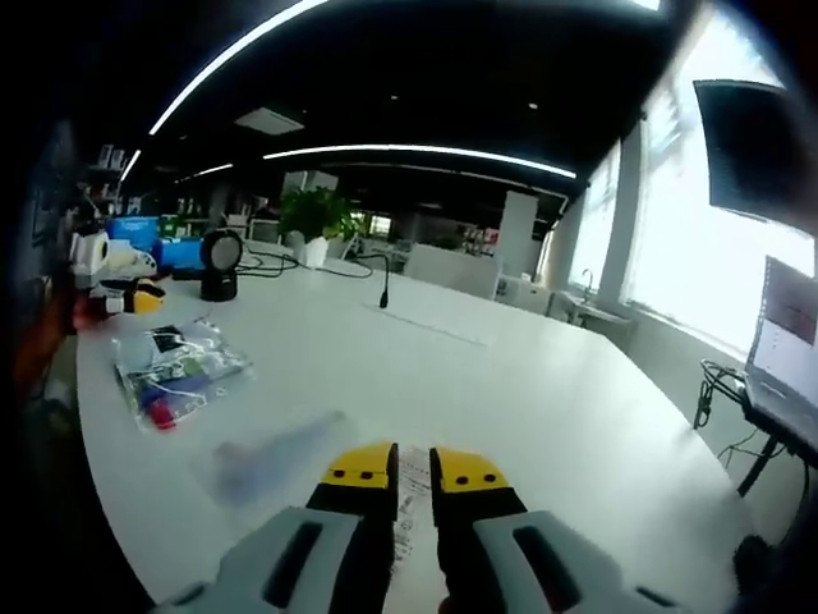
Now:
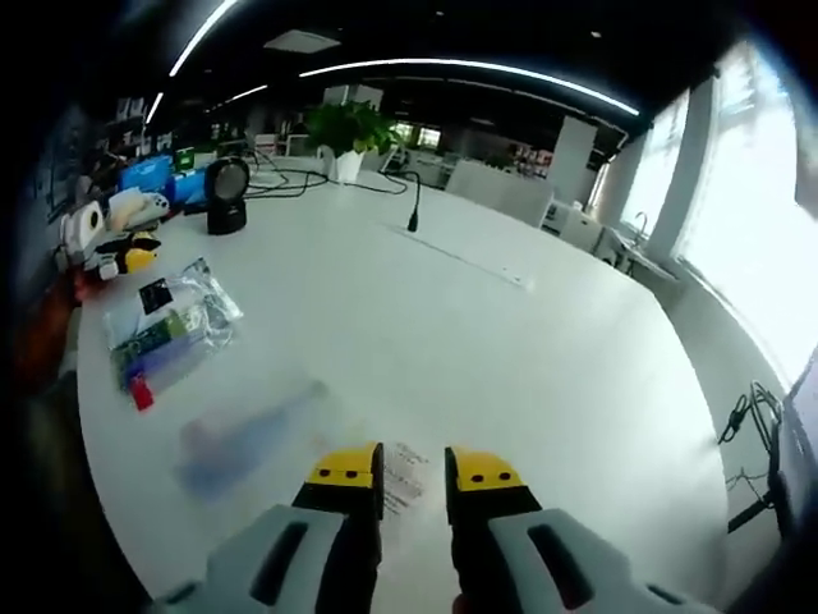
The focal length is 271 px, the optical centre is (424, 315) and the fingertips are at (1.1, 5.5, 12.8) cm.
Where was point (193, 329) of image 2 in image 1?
[210, 369]
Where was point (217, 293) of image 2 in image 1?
[229, 344]
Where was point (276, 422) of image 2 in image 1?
[303, 440]
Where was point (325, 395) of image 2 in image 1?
[343, 420]
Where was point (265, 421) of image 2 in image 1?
[292, 439]
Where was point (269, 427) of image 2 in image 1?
[297, 444]
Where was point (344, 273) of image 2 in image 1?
[335, 337]
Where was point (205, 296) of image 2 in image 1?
[217, 345]
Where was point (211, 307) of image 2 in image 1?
[224, 355]
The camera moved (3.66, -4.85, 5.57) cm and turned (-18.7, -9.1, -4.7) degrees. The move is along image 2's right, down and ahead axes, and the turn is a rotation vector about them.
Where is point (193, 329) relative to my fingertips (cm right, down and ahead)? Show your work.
Match in image 1: (210, 369)
Lens distortion: too large to triangulate
Depth ≈ 18.6 cm
Right of the camera ≈ -21.8 cm
Down from the camera ≈ 1.3 cm
From the fingertips = (right, down, depth) - fingertips = (-21.8, 1.3, 18.6) - (1.1, 5.5, 12.8) = (-22.9, -4.2, 5.8) cm
Would closing now pinch that exact spot? no
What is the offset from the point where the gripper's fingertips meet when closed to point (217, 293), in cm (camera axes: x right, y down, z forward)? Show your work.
Match in image 1: (229, 344)
Lens distortion: too large to triangulate
Depth ≈ 23.0 cm
Right of the camera ≈ -22.3 cm
Down from the camera ≈ -2.3 cm
From the fingertips = (right, down, depth) - fingertips = (-22.3, -2.3, 23.0) - (1.1, 5.5, 12.8) = (-23.4, -7.8, 10.2) cm
Would closing now pinch that exact spot? no
